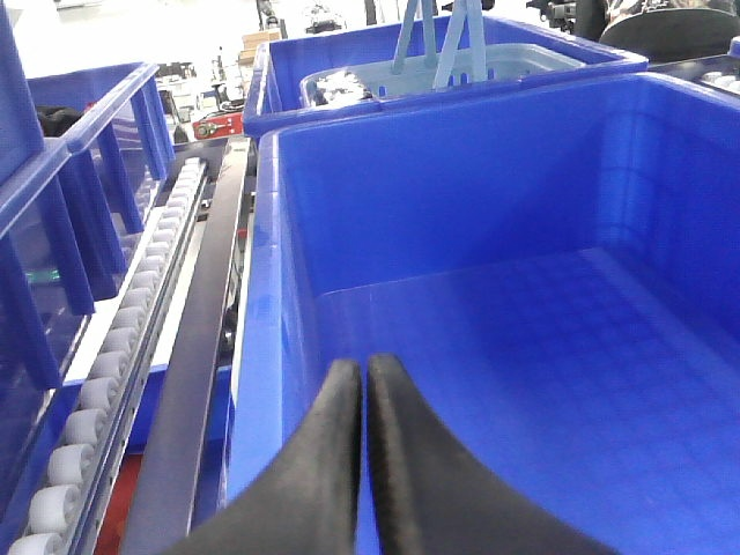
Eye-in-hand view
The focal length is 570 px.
Can you estimate how far the spot at column 205, row 189 is from the spot at column 177, row 369? In m, please. Tell me briefly.
Roughly 0.516 m.
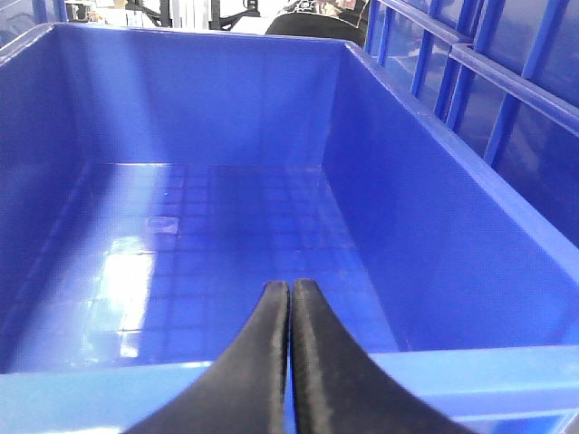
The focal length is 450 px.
Can you estimate how far the spot at column 74, row 41 is from the spot at column 449, row 285? In m, please. Tell me briefly.
Roughly 0.453 m.
